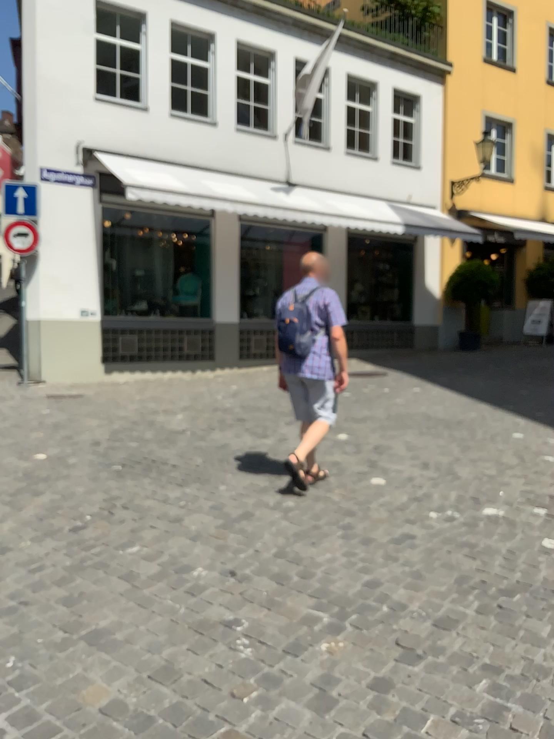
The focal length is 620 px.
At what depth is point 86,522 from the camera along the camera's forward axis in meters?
3.69

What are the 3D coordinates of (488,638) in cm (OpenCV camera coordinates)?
(84, 109, 251)

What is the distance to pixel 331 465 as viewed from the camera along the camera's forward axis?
491 cm

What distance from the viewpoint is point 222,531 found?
357 cm

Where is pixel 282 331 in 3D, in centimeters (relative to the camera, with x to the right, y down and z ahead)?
(3, -24, 426)

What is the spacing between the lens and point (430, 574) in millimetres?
3061

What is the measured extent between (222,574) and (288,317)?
1817 millimetres

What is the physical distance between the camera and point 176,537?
3492mm

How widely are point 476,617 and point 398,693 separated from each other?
67 cm

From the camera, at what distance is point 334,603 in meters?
2.75

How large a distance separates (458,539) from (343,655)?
138cm

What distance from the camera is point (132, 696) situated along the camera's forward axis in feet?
7.01

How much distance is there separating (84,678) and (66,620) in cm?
43

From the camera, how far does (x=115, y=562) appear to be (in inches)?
125

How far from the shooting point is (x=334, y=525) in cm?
367

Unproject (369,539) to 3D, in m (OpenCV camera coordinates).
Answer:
(0.51, 0.96, 3.47)
